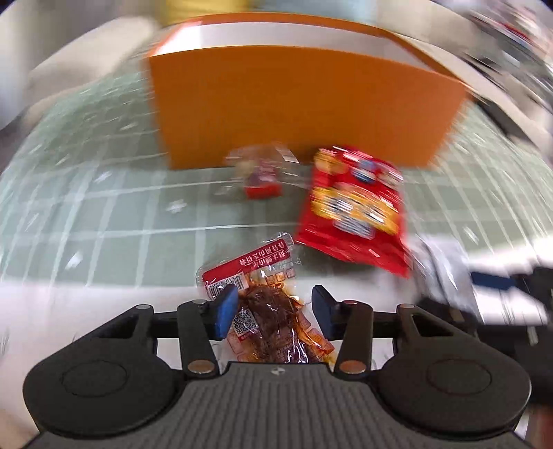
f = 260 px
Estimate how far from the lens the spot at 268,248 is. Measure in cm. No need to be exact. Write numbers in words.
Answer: Sixteen centimetres.
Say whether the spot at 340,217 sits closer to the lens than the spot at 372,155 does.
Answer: Yes.
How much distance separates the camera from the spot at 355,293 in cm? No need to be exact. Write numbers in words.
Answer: Seventeen centimetres.
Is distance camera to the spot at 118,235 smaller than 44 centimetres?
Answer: Yes.
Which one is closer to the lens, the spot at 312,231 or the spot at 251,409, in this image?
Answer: The spot at 251,409.
